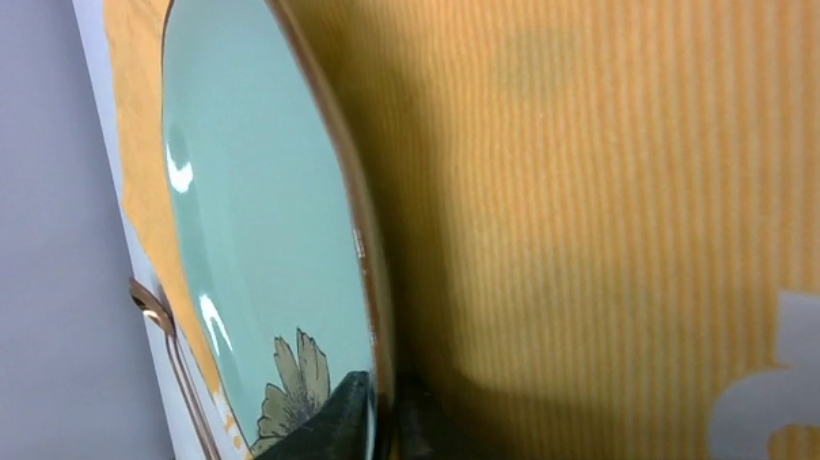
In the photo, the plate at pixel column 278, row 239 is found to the left of the gripper.
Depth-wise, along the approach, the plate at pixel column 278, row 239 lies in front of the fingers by 6 centimetres.
